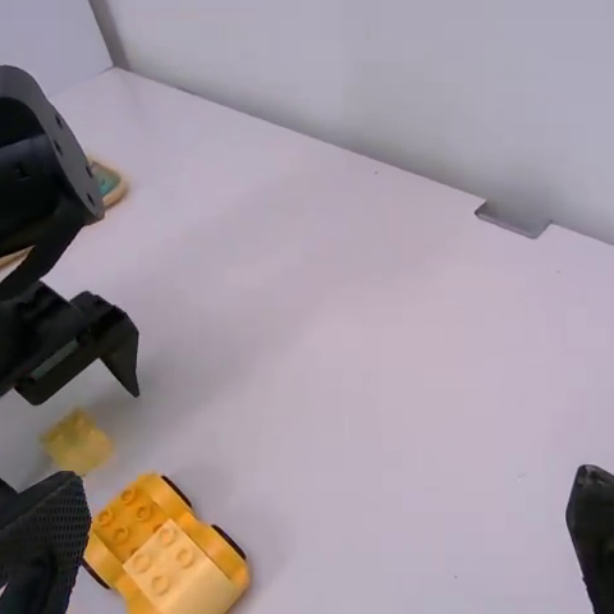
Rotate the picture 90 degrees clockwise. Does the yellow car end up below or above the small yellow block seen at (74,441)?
below
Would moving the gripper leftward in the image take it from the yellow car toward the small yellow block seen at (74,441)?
yes
